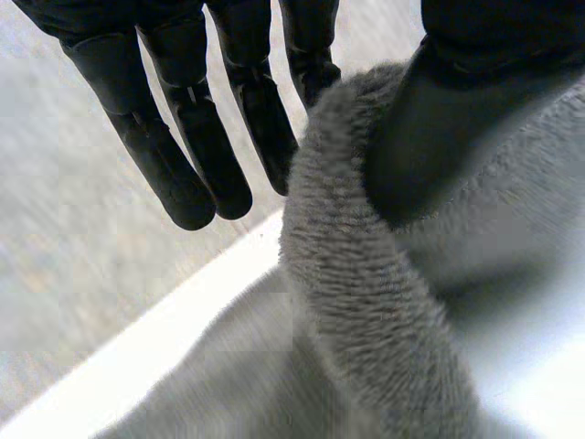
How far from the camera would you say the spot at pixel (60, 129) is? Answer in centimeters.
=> ~56.0cm
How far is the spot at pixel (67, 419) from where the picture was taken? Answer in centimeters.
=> ~42.8cm
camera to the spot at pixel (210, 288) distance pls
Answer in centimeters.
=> ~53.3cm
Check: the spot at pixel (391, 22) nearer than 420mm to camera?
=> No
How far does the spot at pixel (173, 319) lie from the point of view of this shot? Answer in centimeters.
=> ~51.2cm
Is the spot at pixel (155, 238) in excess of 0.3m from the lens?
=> Yes
